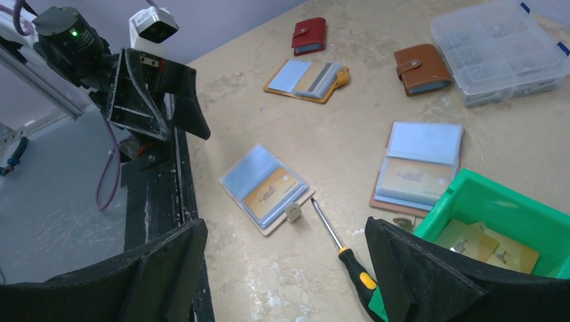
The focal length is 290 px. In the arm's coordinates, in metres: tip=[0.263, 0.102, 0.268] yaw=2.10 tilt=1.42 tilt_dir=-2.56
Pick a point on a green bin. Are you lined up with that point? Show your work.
Green bin: pixel (464, 195)
Going straight down, the gripper lands at: (355, 300)
Gap right in the picture ≈ 0.142 m
Gap up in the picture ≈ 0.095 m
Picture right, in the arm's axes = (cos(yaw), sin(yaw)) = (cos(2.10), sin(2.10)) = (-0.505, 0.863)
Picture up, in the arm's axes = (-sin(yaw), cos(yaw)) = (-0.863, -0.505)
Move = gap right × picture right + gap up × picture up = 0.142 × (-0.505, 0.863) + 0.095 × (-0.863, -0.505) = (-0.154, 0.075) m
Target = tip + move = (0.263, 0.102) + (-0.154, 0.075) = (0.109, 0.177) m
Length of the move = √((-0.154)² + 0.075²) = 0.171 m
Lined up (within 0.02 m)? 0.171 ≥ 0.02, so no
